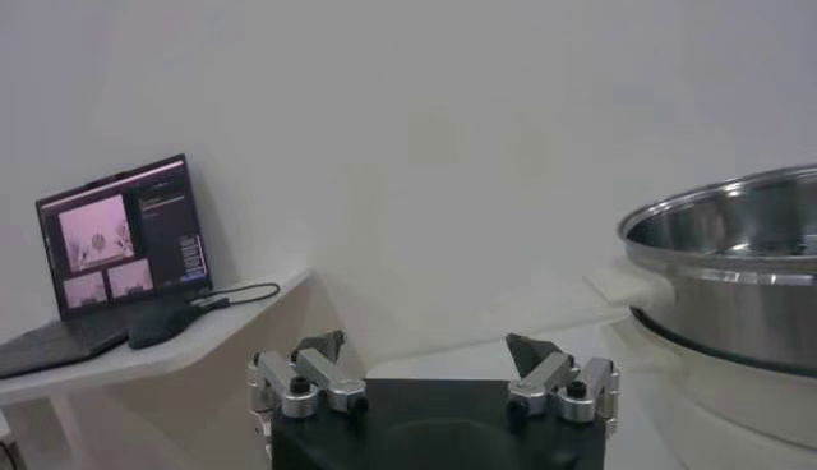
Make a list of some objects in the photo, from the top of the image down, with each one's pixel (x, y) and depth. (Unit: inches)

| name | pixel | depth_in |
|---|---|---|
| black laptop | [121, 245] | 29.9 |
| stainless steel pot | [738, 257] | 9.9 |

